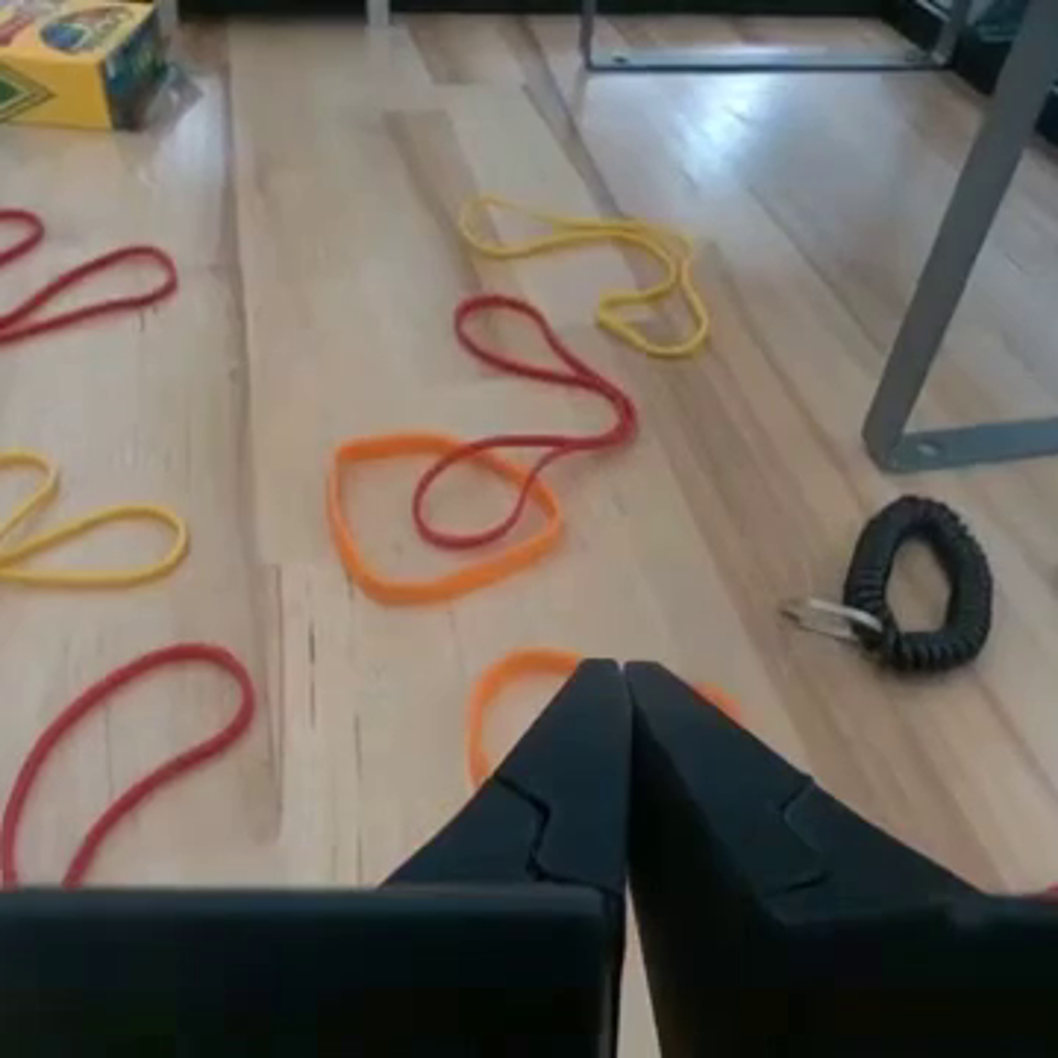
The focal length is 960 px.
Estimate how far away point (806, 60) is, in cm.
51.5
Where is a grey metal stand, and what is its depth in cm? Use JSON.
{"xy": [936, 451], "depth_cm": 28.5}
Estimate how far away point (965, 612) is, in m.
0.23
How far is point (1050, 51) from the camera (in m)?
0.20
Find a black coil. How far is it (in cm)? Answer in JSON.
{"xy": [915, 650], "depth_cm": 21.8}
